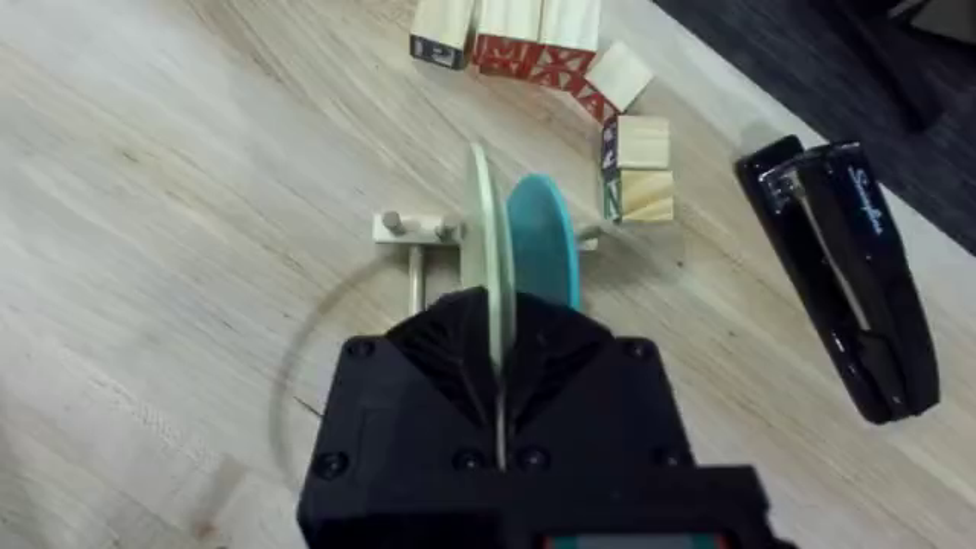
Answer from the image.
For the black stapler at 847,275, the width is 64 millimetres.
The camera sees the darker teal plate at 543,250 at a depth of 239 millimetres.
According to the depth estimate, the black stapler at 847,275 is 313 millimetres from the camera.
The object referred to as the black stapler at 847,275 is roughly 175 millimetres long.
